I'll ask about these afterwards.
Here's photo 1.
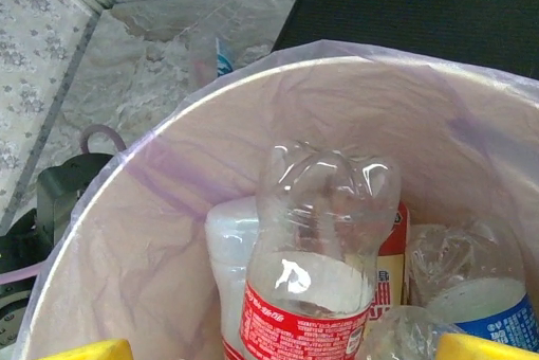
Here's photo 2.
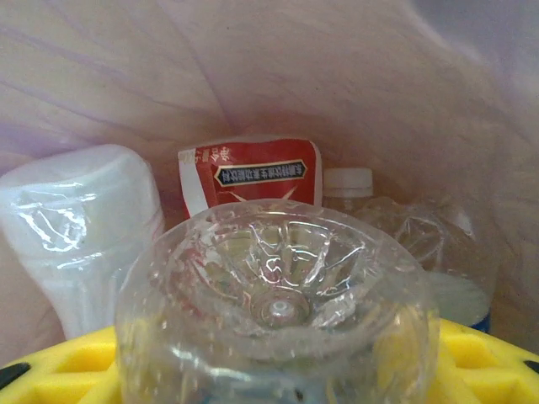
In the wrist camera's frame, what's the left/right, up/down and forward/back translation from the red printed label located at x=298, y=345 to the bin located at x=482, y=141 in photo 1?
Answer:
right 7.5 centimeters, up 8.6 centimeters, back 0.8 centimeters
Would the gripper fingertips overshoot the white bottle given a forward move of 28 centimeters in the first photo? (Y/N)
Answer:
Y
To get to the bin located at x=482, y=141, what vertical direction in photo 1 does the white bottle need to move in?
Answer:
up
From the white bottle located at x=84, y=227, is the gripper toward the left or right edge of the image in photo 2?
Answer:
right
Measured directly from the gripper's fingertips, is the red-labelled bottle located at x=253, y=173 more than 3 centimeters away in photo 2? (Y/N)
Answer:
Y
